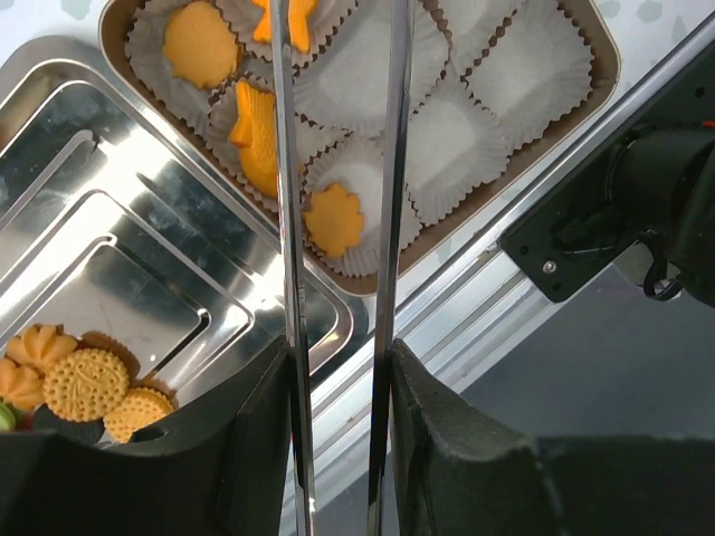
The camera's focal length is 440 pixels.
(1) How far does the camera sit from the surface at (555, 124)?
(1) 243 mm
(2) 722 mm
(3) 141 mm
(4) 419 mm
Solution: 1
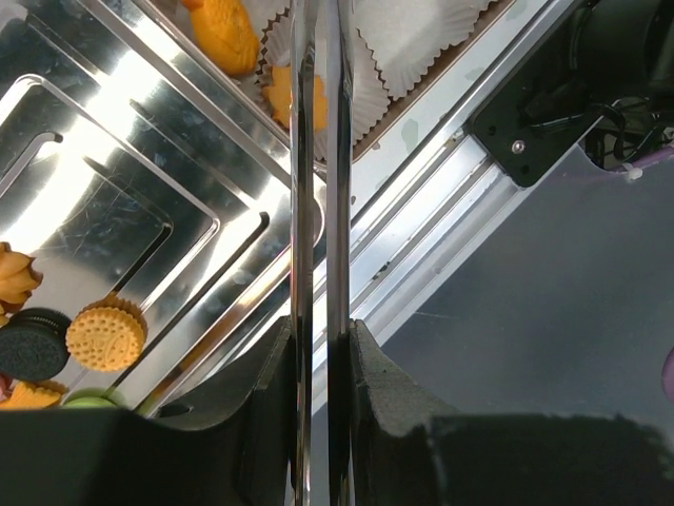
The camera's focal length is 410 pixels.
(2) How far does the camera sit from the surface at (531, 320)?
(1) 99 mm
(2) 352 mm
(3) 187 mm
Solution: 2
